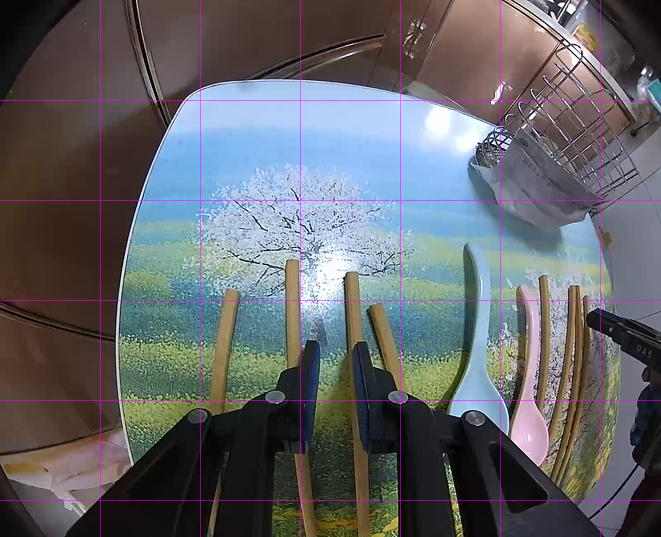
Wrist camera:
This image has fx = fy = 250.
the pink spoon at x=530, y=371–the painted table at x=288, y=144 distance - 0.253m
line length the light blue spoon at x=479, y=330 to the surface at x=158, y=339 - 0.195m
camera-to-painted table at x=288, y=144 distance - 0.172m
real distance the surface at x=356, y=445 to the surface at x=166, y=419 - 0.109m
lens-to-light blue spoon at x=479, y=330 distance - 0.142m
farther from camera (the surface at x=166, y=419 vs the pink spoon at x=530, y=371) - The pink spoon at x=530, y=371
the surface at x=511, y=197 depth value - 0.173m
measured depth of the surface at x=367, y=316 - 0.145m
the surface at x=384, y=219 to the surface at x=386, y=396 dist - 0.120m
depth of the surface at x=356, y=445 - 0.119m
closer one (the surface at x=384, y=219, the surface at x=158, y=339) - The surface at x=158, y=339
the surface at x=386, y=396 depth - 0.079m
